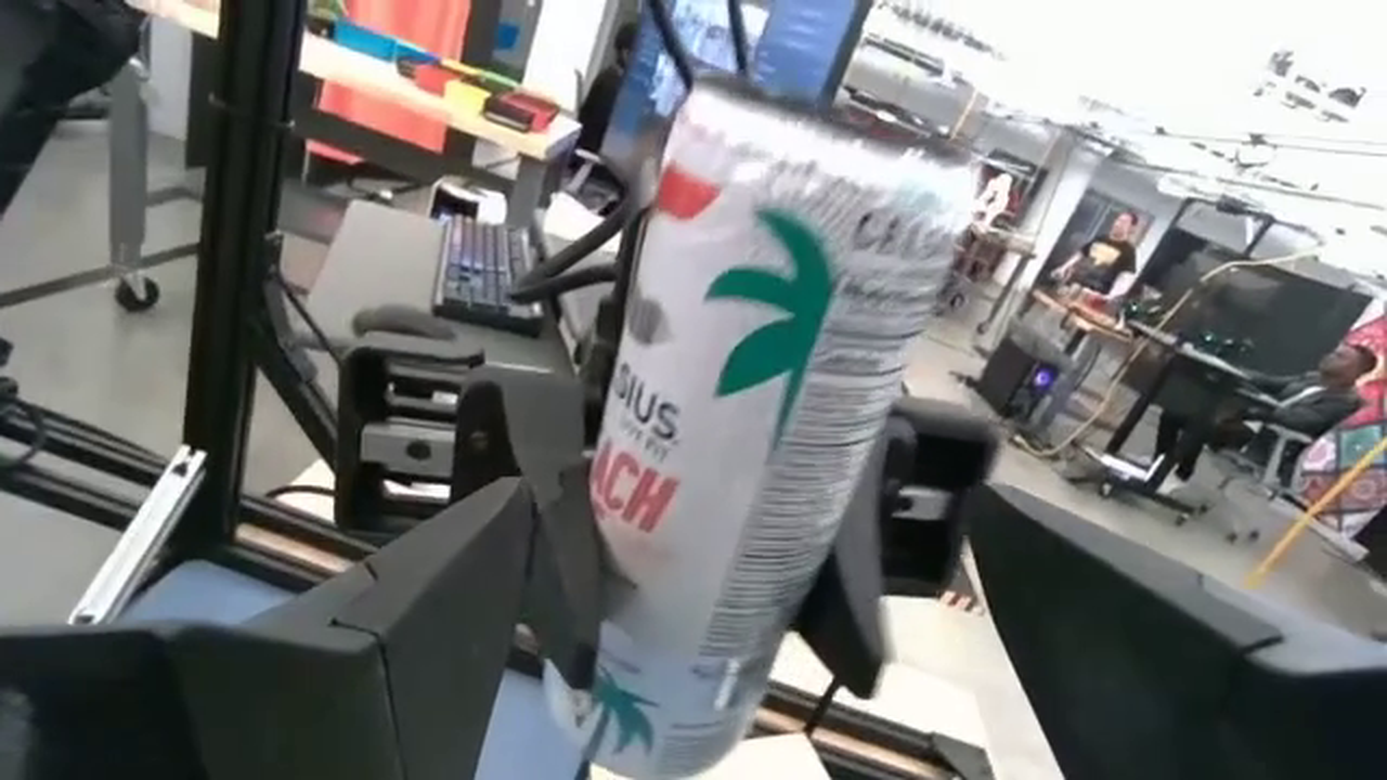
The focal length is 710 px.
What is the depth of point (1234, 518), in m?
4.388
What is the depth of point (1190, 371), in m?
4.039
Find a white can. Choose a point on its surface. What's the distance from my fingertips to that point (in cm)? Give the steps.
Where the fingertips would meet: pixel (772, 514), depth ≈ 10.9 cm
White can: pixel (807, 217), depth ≈ 10.7 cm
Ahead = object depth − fingertip depth = 10.7 − 10.9 = -0.2 cm
Right of the fingertips ≈ 0.5 cm
Down from the fingertips ≈ -4.5 cm
Straight-line distance = √(ahead² + right² + down²) = √((-0.2)² + 0.5² + (-4.5)²) = 4.5 cm
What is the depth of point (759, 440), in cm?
12.2
